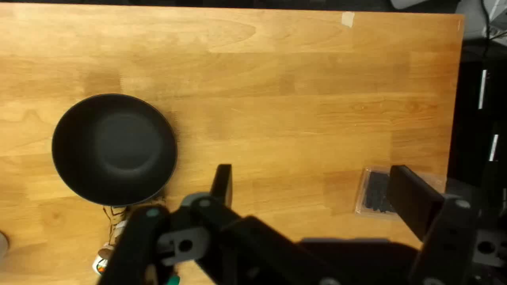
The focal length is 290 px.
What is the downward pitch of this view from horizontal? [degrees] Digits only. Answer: 74
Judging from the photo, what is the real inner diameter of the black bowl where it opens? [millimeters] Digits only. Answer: 160
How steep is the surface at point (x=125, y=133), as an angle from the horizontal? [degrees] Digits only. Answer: 1
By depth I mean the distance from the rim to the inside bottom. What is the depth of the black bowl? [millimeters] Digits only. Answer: 59
